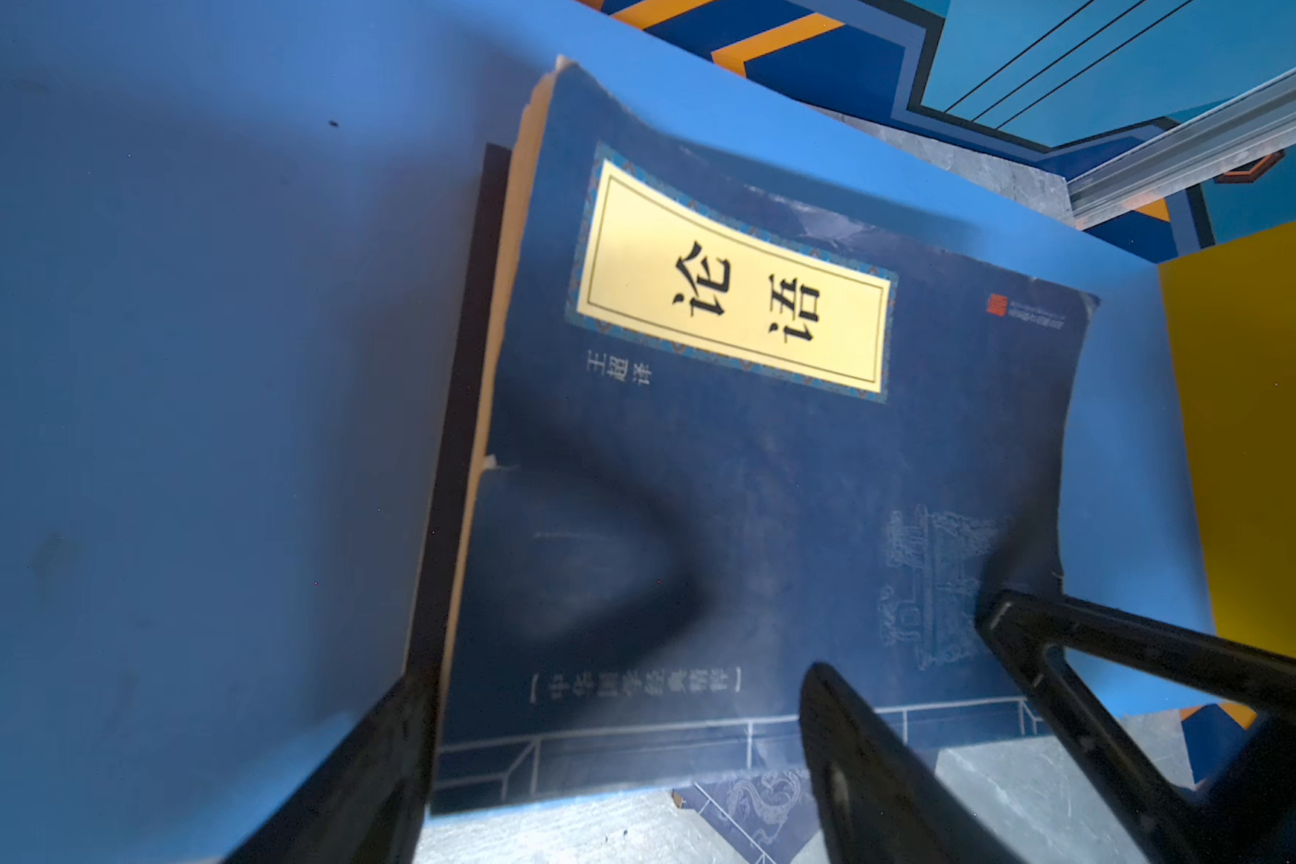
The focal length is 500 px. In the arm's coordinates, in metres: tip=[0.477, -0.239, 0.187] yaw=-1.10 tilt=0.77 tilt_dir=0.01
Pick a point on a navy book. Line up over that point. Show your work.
Navy book: at (698, 511)
Spot straight below the gripper: (608, 691)
Offset right in the picture ~ 0.021 m
Offset up in the picture ~ 0.032 m
Picture right, in the arm's axes = (cos(yaw), sin(yaw)) = (cos(-1.10), sin(-1.10)) = (0.454, -0.891)
Picture up, in the arm's axes = (-sin(yaw), cos(yaw)) = (0.891, 0.454)
Move = offset right * picture right + offset up * picture up = 0.021 * (0.454, -0.891) + 0.032 * (0.891, 0.454) = (0.038, -0.004) m
New position = tip + move = (0.477, -0.239) + (0.038, -0.004) = (0.515, -0.243) m
Distance to move = sqrt(0.038**2 + (-0.004)**2) = 0.038 m
Lined up to begin with (within 0.02 m)? 0.038 >= 0.02, so no
